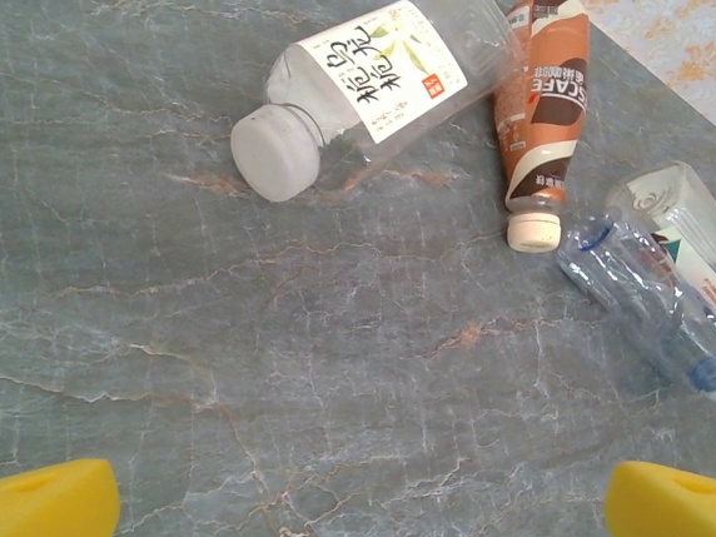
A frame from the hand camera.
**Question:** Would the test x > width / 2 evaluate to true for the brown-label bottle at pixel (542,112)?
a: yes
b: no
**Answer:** a

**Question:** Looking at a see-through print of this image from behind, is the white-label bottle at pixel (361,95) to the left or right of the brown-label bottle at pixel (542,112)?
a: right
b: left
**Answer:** a

